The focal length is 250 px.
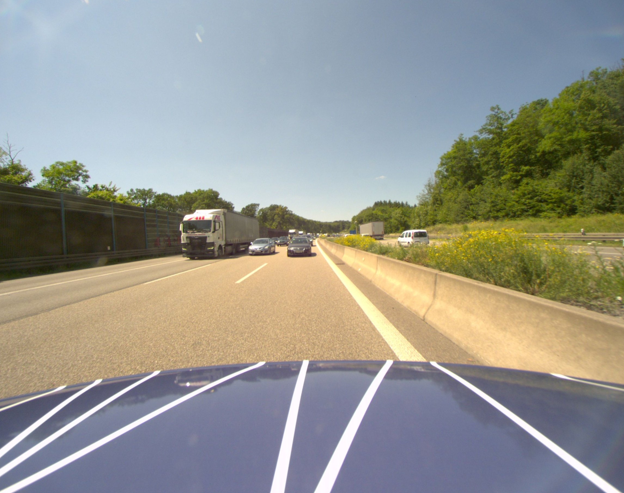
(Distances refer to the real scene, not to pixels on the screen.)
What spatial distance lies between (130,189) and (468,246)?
8507cm

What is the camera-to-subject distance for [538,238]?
23875mm

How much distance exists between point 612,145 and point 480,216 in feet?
52.6

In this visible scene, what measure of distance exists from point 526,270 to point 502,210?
4203cm

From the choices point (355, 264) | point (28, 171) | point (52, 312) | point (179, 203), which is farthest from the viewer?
point (179, 203)

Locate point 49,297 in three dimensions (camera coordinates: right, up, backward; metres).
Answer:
(-8.28, -1.59, -7.67)

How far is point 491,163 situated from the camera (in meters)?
46.2

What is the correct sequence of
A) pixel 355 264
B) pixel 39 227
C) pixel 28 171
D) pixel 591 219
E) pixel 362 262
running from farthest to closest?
pixel 591 219, pixel 28 171, pixel 39 227, pixel 355 264, pixel 362 262

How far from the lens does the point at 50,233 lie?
1455cm

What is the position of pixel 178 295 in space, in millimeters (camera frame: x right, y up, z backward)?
(-3996, -1446, -7359)

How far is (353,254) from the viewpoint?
11777 mm

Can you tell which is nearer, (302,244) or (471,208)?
(302,244)

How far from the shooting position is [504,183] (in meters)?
38.6

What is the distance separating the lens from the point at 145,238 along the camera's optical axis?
23382mm

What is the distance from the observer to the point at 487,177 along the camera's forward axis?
51991 millimetres

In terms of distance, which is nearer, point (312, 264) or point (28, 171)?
point (312, 264)

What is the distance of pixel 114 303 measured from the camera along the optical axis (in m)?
6.76

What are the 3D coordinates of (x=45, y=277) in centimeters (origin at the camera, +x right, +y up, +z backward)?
(-1354, -156, -1227)

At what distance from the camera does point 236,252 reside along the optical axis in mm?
23602

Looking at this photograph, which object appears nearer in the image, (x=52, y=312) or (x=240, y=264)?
(x=52, y=312)

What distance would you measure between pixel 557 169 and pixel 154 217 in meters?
46.7

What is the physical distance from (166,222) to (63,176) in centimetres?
895

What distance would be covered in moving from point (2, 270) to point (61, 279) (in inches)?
102
